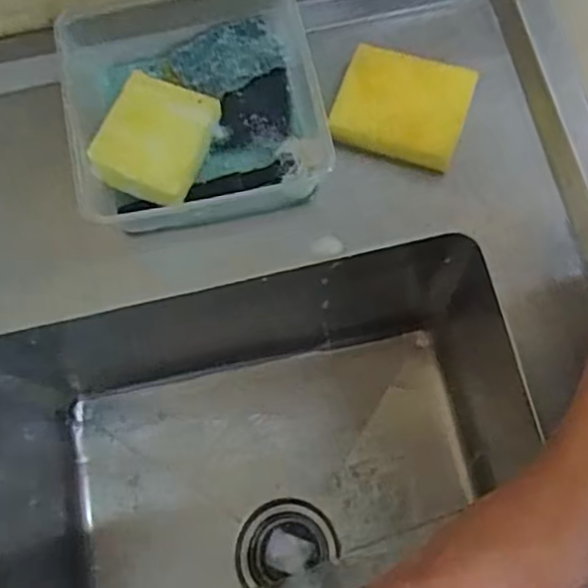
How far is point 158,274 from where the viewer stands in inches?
21.82

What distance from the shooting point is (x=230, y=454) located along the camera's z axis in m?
0.809

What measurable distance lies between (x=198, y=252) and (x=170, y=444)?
336 millimetres

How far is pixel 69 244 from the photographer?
56.7cm

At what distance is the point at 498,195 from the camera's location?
1.858 ft

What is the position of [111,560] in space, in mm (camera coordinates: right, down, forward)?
(-201, 293, 774)

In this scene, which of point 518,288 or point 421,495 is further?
point 421,495

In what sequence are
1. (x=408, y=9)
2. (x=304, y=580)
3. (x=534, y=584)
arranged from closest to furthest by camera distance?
(x=534, y=584) < (x=408, y=9) < (x=304, y=580)

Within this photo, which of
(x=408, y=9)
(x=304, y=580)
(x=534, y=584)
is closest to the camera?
(x=534, y=584)

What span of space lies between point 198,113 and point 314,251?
0.488ft

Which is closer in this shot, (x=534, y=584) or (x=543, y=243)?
(x=534, y=584)

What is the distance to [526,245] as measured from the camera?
0.548 meters

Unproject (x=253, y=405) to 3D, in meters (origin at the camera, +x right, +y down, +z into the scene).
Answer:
(-0.047, 0.131, 0.812)

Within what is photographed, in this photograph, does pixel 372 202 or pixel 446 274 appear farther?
pixel 446 274

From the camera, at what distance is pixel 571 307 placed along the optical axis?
0.534 meters

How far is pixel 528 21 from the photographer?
611 millimetres

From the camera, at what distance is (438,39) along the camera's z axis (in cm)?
61.6

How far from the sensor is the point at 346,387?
0.813 meters

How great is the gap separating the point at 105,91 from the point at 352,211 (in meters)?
0.235

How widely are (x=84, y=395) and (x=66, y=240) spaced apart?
0.956 ft

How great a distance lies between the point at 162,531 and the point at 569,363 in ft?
1.626

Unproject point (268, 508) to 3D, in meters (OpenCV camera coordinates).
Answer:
(-0.028, 0.245, 0.795)

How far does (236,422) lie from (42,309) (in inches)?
12.59
